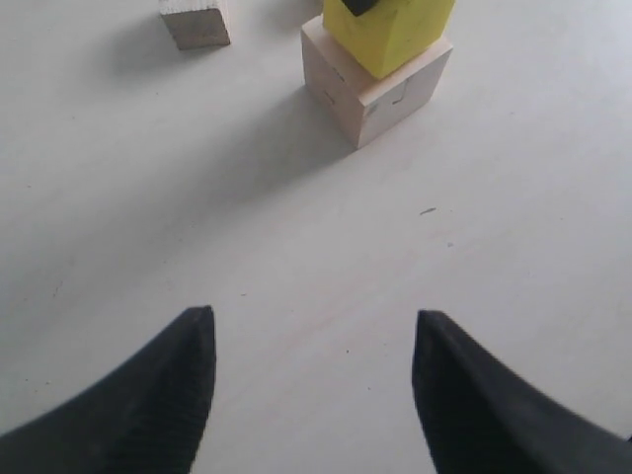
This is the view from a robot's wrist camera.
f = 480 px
Say whether the spot at pixel column 429, row 382 sits closer to the lens than the large pale wood cube seen at column 380, row 94 does. -> yep
Could you estimate how far the spot at pixel column 121, row 356 is from the camera, in centimeters? A rough figure will do. Just the number. -> 38
the depth at the spot at pixel column 30, row 117, in centimeters? A rough figure will do. Just the number. -> 43
